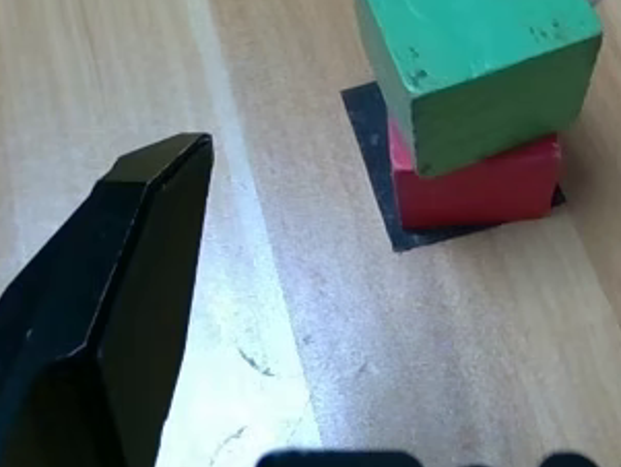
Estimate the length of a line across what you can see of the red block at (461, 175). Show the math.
Physical size ≈ 4.3 cm
Opposite edges: (393, 175), (558, 175)
Size in the image = 558 - 393 = 165 px
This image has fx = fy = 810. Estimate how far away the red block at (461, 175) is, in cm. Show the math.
Depth = focal length · physical size / size in the image = 810 · 4.3 / 165 = 21.1 cm
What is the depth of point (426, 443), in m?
0.20
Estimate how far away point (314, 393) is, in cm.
21.2
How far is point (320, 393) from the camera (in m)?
0.21
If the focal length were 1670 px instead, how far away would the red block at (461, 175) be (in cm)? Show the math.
Depth = focal length · physical size / size in the image = 1670 · 4.3 / 165 = 43.5 cm
